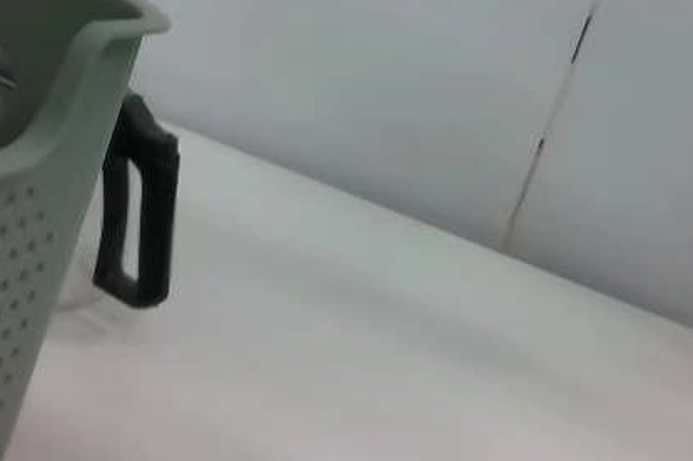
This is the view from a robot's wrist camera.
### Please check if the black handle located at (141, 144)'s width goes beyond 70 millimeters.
No.

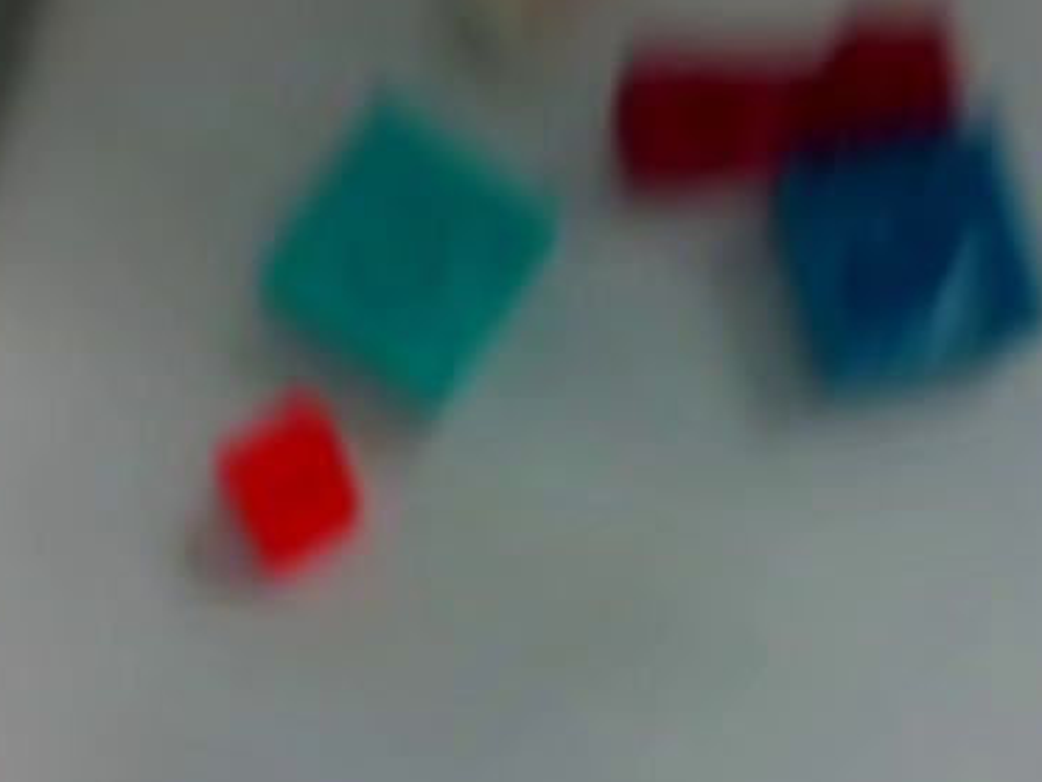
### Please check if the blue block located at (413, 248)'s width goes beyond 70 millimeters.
No.

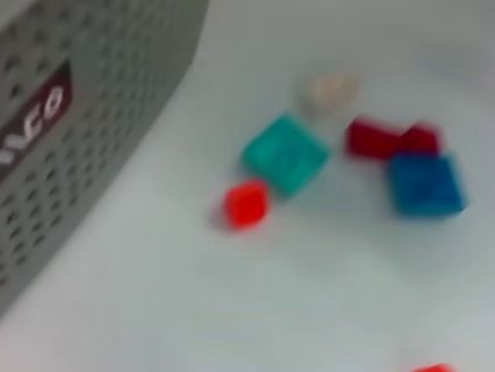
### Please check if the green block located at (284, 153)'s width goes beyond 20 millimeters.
Yes.

